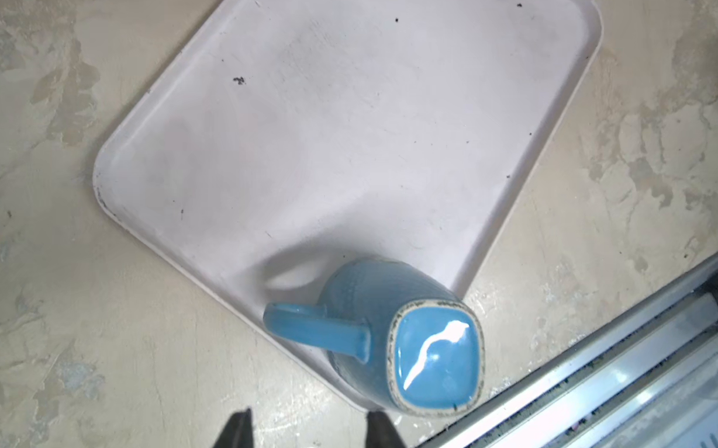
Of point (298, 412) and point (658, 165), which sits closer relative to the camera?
point (298, 412)

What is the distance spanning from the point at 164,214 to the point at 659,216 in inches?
16.28

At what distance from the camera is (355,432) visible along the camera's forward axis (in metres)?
0.30

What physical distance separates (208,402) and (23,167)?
0.644ft

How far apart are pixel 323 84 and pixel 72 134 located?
186mm

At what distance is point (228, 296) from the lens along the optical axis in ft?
0.90

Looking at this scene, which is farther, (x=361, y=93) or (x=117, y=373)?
(x=361, y=93)

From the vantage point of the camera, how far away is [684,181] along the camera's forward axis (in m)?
0.39

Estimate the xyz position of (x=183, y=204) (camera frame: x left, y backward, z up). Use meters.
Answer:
(0.126, -0.267, 0.014)

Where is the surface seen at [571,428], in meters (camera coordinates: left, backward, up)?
(-0.162, -0.353, -0.146)

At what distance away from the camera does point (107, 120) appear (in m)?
0.26

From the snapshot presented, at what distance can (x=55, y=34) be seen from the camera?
0.25 meters

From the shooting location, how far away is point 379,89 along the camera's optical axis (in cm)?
31.2

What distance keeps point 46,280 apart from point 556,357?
1.246 ft

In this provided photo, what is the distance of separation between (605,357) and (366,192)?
232 millimetres

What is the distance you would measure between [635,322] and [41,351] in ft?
1.47

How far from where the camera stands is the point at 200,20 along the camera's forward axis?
0.28 meters

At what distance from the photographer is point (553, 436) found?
1.121ft

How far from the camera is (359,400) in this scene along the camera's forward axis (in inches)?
11.57

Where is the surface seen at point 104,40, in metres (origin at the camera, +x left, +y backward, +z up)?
(0.189, -0.257, 0.127)

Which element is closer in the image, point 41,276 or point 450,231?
point 41,276
